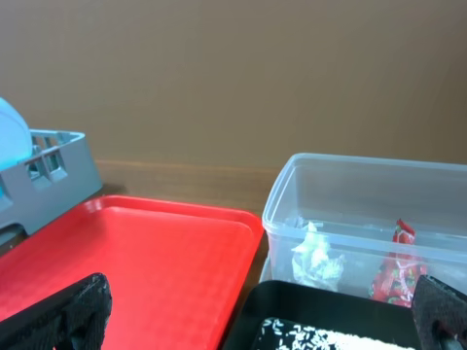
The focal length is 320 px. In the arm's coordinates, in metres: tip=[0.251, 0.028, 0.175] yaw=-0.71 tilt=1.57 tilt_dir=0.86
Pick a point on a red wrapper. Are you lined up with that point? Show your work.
Red wrapper: pixel (402, 268)
Where the gripper would land if lowered straight down: below the image
Error right in the image ≈ 0.113 m
Error up in the image ≈ 0.130 m
Image right, in the arm's axes = (cos(yaw), sin(yaw)) = (cos(-0.71), sin(-0.71)) = (0.758, -0.652)
Image up, in the arm's axes = (-sin(yaw), cos(yaw)) = (0.652, 0.758)
Move = error right · image right + error up · image up = 0.113 · (0.758, -0.652) + 0.130 · (0.652, 0.758) = (0.170, 0.025) m
Goal = tip + move = (0.251, 0.028) + (0.170, 0.025) = (0.421, 0.053) m
Distance to move = √(0.170² + 0.025²) = 0.172 m
Lined up (within 0.02 m)? 0.172 ≥ 0.02, so no
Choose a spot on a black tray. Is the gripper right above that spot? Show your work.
Black tray: pixel (328, 310)
Where the gripper would land if lowered straight down: below the image
Error right in the image ≈ 0.059 m
Error up in the image ≈ 0.140 m
Image right, in the arm's axes = (cos(yaw), sin(yaw)) = (cos(-0.71), sin(-0.71)) = (0.758, -0.652)
Image up, in the arm's axes = (-sin(yaw), cos(yaw)) = (0.652, 0.758)
Move = error right · image right + error up · image up = 0.059 · (0.758, -0.652) + 0.140 · (0.652, 0.758) = (0.136, 0.068) m
Goal = tip + move = (0.251, 0.028) + (0.136, 0.068) = (0.387, 0.096) m
Distance to move = √(0.136² + 0.068²) = 0.152 m
Lined up (within 0.02 m)? 0.152 ≥ 0.02, so no
